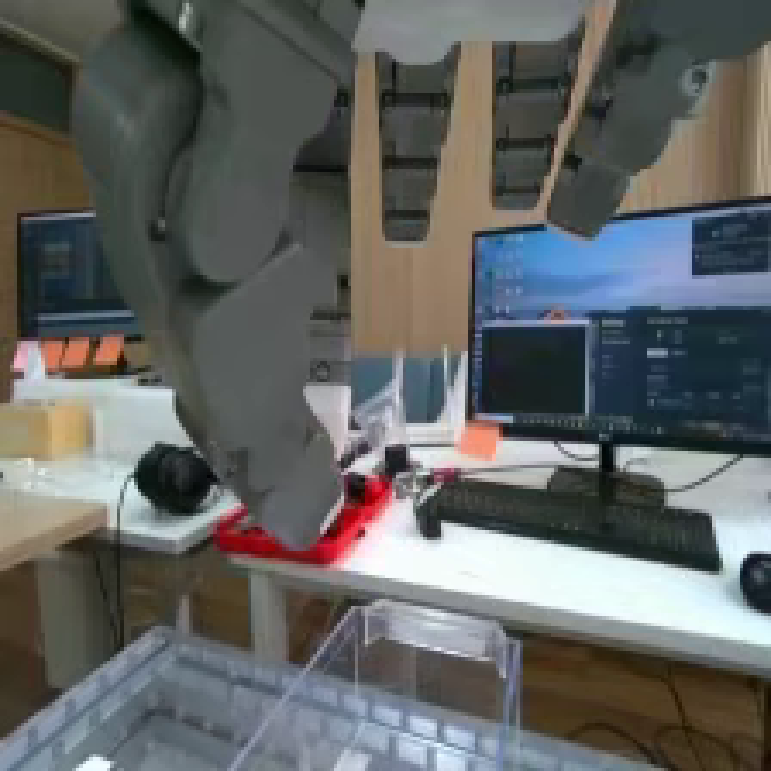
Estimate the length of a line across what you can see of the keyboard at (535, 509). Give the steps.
Physical size ≈ 42.6 cm
Opposite edges: (438, 491), (712, 543)
Size in the image = √((712 − 438)² + (543 − 491)²) = 279 px
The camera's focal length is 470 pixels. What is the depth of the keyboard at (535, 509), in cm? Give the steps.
Depth = focal length × physical size ÷ size in the image = 470 × 42.6 ÷ 279 = 71.8 cm
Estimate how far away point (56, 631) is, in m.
1.58
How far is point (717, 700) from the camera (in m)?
1.58
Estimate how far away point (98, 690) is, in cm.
34.0
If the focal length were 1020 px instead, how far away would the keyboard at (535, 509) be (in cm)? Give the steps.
Depth = focal length × physical size ÷ size in the image = 1020 × 42.6 ÷ 279 = 155.7 cm
